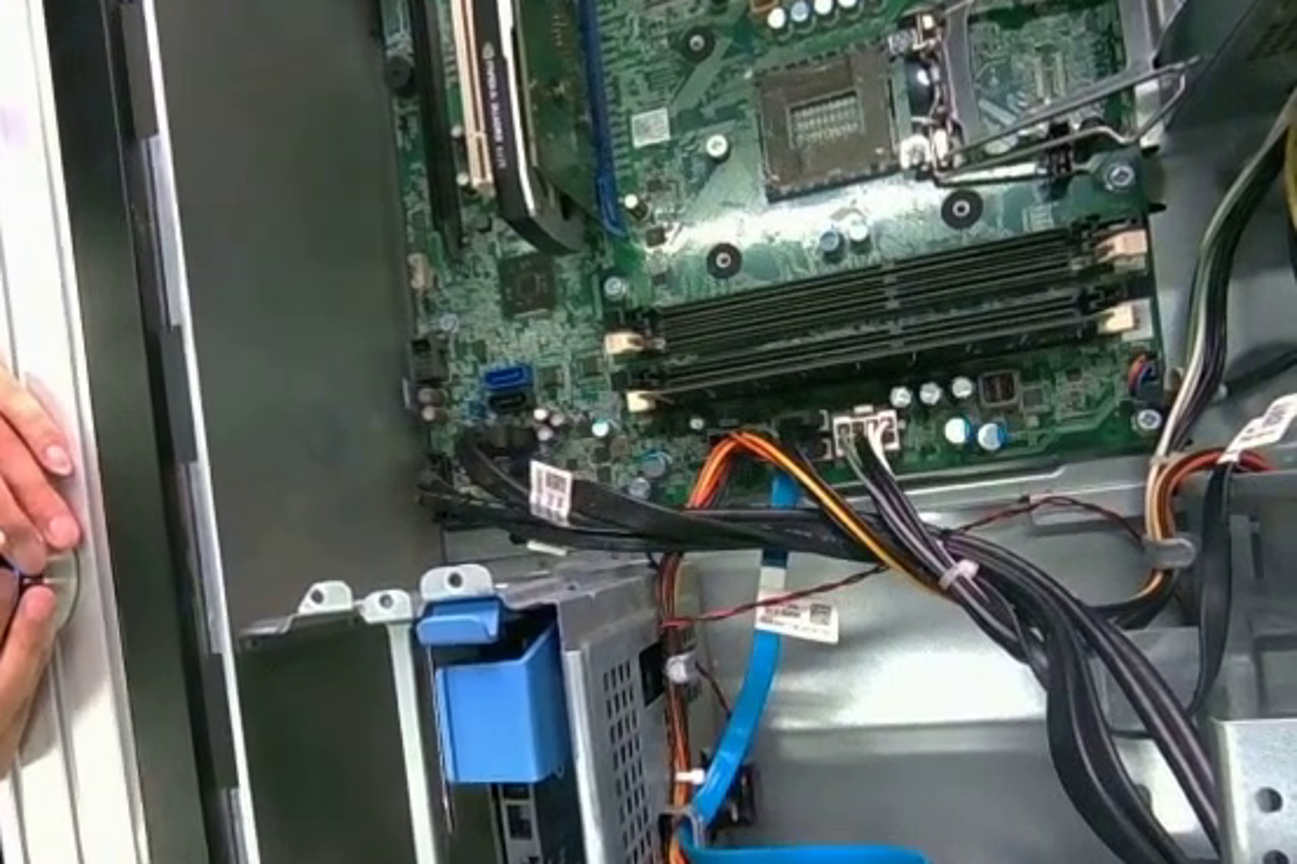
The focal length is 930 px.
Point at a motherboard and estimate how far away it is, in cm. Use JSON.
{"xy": [820, 214], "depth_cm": 30.6}
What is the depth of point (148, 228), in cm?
21.6
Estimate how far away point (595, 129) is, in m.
0.319
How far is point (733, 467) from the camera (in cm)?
29.7
